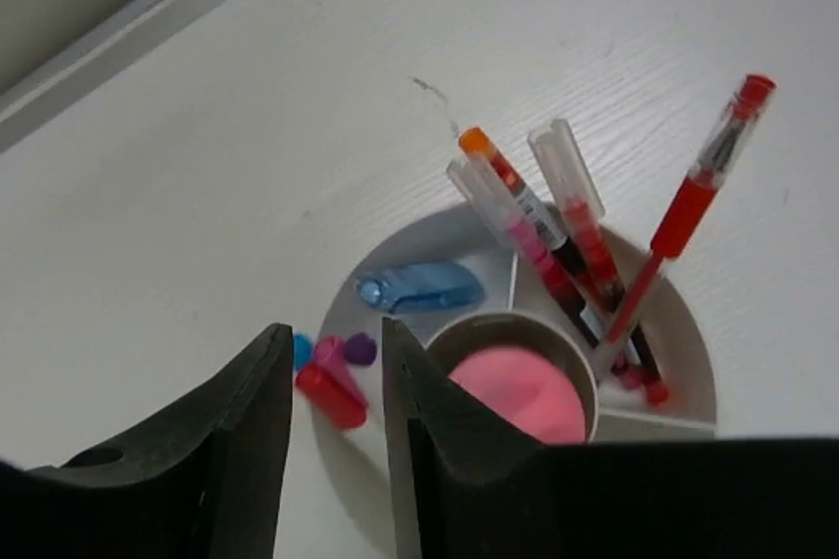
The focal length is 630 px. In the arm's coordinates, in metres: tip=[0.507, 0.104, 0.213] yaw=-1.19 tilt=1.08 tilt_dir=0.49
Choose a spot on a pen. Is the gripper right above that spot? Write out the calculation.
Pen: at (699, 189)
Where the gripper would land: (425, 357)
Offset right in the image ~ 0.100 m
Offset up in the image ~ 0.045 m
Image right, in the arm's axes = (cos(yaw), sin(yaw)) = (cos(-1.19), sin(-1.19)) = (0.372, -0.928)
Image up, in the arm's axes = (-sin(yaw), cos(yaw)) = (0.928, 0.372)
Move = offset right * image right + offset up * image up = 0.100 * (0.372, -0.928) + 0.045 * (0.928, 0.372) = (0.079, -0.076) m
New position = tip + move = (0.507, 0.104) + (0.079, -0.076) = (0.586, 0.028) m
Length of the move = sqrt(0.079**2 + (-0.076)**2) = 0.110 m
Lined up (within 0.02 m)? 0.110 >= 0.02, so no
